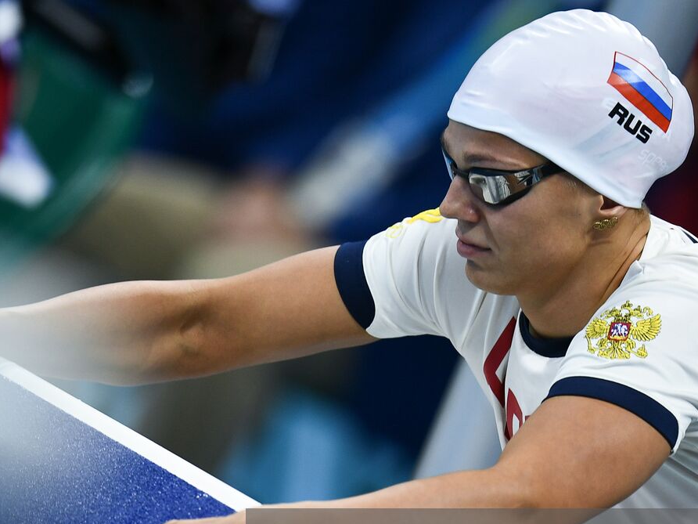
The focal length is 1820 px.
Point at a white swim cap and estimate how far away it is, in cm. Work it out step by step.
Pixel: (583, 100)
Edge pixels: (478, 58), (689, 142)
Size in pixels = √((689 - 478)² + (142 - 58)²) = 227 px
Real size ≈ 20.0 cm
Distance from the camera = focal length × real size / size in pixels = 1820 × 20.0 / 227 = 160.4 cm
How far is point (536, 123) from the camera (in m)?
1.581
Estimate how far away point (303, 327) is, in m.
1.928
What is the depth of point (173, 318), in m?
1.940
